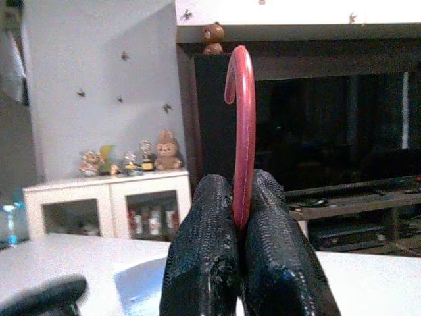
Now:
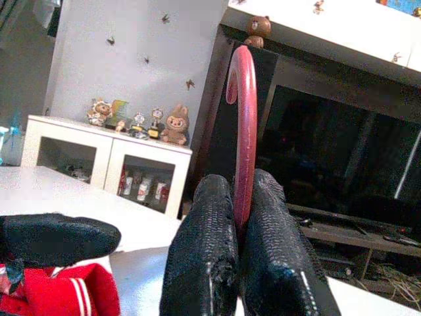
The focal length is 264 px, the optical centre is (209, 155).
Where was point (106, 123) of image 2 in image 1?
[100, 171]
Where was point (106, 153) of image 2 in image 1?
[106, 201]
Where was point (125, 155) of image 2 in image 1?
[126, 196]
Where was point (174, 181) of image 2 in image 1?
[180, 206]
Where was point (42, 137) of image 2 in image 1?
[42, 206]
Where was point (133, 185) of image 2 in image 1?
[144, 221]
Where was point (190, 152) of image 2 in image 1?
[186, 173]
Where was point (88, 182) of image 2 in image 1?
[99, 233]
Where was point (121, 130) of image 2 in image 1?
[116, 173]
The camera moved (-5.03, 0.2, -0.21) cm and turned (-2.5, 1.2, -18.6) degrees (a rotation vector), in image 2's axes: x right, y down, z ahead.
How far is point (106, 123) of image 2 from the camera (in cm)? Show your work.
Match in image 1: (100, 171)
Lens distortion: small
Without the rotation = (100, 171) rotated by (2.5, -1.2, 18.6) degrees = (96, 123)
Shift in x = 96 - 106 = -10 px
Pixels from centre = 96 - 209 = -113 px
Depth = (focal length × move right - pixels from centre × move ahead) / shift = (264 × (-5.03) - (-113) × (-0.21)) / (-10) = (-1327.92 - 23.73) / (-10) = -1351.65 / (-10) = 135.2 cm
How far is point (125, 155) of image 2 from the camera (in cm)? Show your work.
Match in image 1: (126, 196)
Lens distortion: small
Without the rotation = (126, 196) rotated by (2.5, -1.2, 18.6) degrees = (113, 155)
Shift in x = 113 - 125 = -12 px
Pixels from centre = 113 - 209 = -96 px
Depth = (focal length × move right - pixels from centre × move ahead) / shift = (264 × (-5.03) - (-96) × (-0.21)) / (-12) = (-1327.92 - 20.16) / (-12) = -1348.08 / (-12) = 112.3 cm
